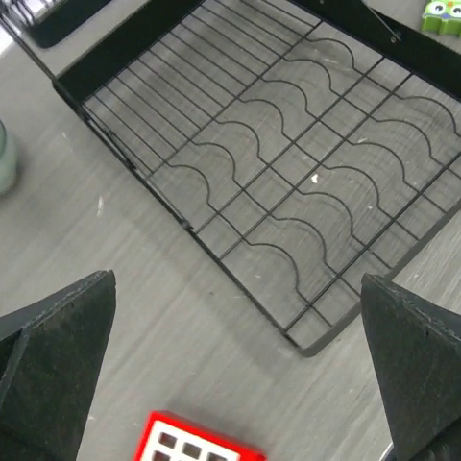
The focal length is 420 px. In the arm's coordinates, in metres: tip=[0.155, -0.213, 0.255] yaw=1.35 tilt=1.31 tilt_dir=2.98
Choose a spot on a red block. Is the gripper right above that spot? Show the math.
Red block: at (177, 441)
Spot straight below the gripper: (301, 364)
Error right in the picture ~ -0.099 m
Error up in the picture ~ -0.060 m
Picture right, in the arm's axes = (cos(yaw), sin(yaw)) = (cos(1.35), sin(1.35)) = (0.219, 0.976)
Picture up, in the arm's axes = (-sin(yaw), cos(yaw)) = (-0.976, 0.219)
Move = error right * picture right + error up * picture up = -0.099 * (0.219, 0.976) + (-0.060) * (-0.976, 0.219) = (0.037, -0.110) m
New position = tip + move = (0.155, -0.213) + (0.037, -0.110) = (0.192, -0.323) m
Length of the move = sqrt(0.037**2 + (-0.110)**2) = 0.116 m
Lined up (within 0.02 m)? 0.116 >= 0.02, so no
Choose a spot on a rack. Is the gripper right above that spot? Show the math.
Rack: at (313, 132)
Spot straight below the gripper: (301, 364)
Error right in the picture ~ 0.028 m
Error up in the picture ~ 0.227 m
Picture right, in the arm's axes = (cos(yaw), sin(yaw)) = (cos(1.35), sin(1.35)) = (0.219, 0.976)
Picture up, in the arm's axes = (-sin(yaw), cos(yaw)) = (-0.976, 0.219)
Move = error right * picture right + error up * picture up = 0.028 * (0.219, 0.976) + 0.227 * (-0.976, 0.219) = (-0.215, 0.077) m
New position = tip + move = (0.155, -0.213) + (-0.215, 0.077) = (-0.060, -0.136) m
Length of the move = sqrt((-0.215)**2 + 0.077**2) = 0.228 m
Lined up (within 0.02 m)? 0.228 >= 0.02, so no
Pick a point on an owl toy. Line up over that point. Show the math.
Owl toy: at (440, 19)
Spot straight below the gripper: (301, 364)
Error right in the picture ~ 0.173 m
Error up in the picture ~ 0.350 m
Picture right, in the arm's axes = (cos(yaw), sin(yaw)) = (cos(1.35), sin(1.35)) = (0.219, 0.976)
Picture up, in the arm's axes = (-sin(yaw), cos(yaw)) = (-0.976, 0.219)
Move = error right * picture right + error up * picture up = 0.173 * (0.219, 0.976) + 0.350 * (-0.976, 0.219) = (-0.304, 0.245) m
New position = tip + move = (0.155, -0.213) + (-0.304, 0.245) = (-0.149, 0.032) m
Length of the move = sqrt((-0.304)**2 + 0.245**2) = 0.390 m
Already lined up (within 0.02 m)? 0.390 >= 0.02, so no
